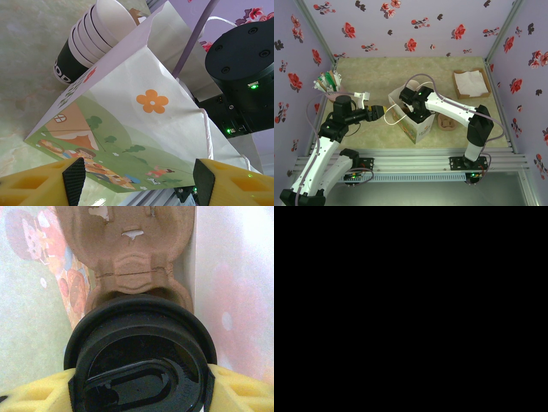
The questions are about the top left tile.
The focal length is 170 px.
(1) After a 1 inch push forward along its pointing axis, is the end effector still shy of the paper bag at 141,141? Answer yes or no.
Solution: yes
